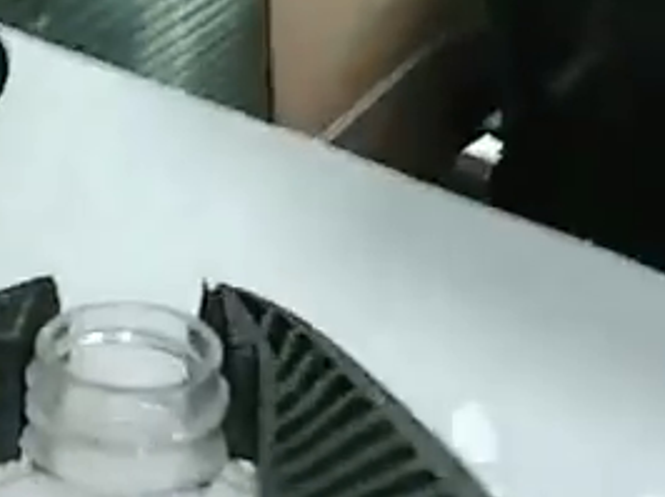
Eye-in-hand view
Subtracting the depth of the spot at pixel 463,390 from that of the spot at pixel 21,111 gives 16 cm.
Subtracting the depth of the spot at pixel 618,283 from that of the spot at pixel 33,91 gives 12 cm.
Subtracting the depth of the spot at pixel 31,368 from that of the spot at pixel 496,226 gives 49 cm.
